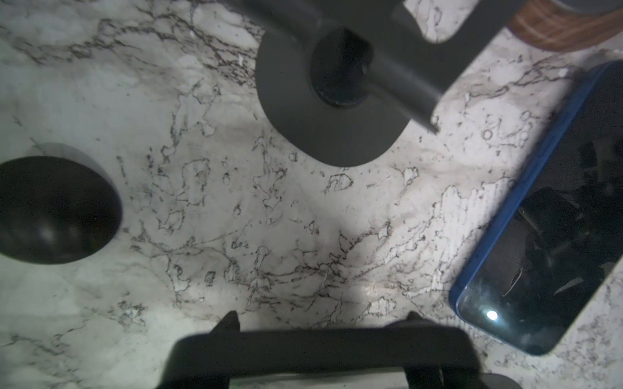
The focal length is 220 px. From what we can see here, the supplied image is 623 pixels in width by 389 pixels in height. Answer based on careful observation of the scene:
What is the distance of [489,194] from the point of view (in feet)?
0.384

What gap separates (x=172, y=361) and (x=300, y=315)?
0.237ft

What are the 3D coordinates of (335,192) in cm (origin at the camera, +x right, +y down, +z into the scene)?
(0.9, -0.3, 11.3)

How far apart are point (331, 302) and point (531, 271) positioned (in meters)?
0.113

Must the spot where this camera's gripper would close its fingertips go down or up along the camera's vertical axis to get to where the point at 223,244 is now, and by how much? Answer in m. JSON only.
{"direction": "up", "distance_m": 0.027}

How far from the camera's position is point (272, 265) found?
11.8 centimetres

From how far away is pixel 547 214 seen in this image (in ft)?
0.381

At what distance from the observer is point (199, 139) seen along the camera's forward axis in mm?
106

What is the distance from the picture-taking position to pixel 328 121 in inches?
4.17

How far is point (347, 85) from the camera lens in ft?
0.337

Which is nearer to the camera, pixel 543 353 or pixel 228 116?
pixel 228 116

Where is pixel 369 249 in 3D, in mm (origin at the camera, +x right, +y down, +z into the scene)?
(28, 26, 119)

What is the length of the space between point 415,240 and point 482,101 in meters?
0.073

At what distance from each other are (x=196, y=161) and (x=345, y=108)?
3.03 inches

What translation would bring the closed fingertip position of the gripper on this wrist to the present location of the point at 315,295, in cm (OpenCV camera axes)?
(-0.2, 0.0, 2.7)

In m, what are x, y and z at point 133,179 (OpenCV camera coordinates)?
(-0.091, -0.009, 0.108)

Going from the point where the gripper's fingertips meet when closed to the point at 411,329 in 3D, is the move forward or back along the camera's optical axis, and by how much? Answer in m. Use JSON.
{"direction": "back", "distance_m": 0.024}

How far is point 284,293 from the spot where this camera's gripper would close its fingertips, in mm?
32

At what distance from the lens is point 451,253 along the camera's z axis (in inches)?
4.78

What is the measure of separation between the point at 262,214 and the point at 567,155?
0.159 m

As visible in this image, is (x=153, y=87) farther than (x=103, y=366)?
No

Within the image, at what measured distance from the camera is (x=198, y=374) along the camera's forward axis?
0.198 ft

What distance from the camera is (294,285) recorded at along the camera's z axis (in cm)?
12.0

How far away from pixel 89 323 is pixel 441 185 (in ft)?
0.666
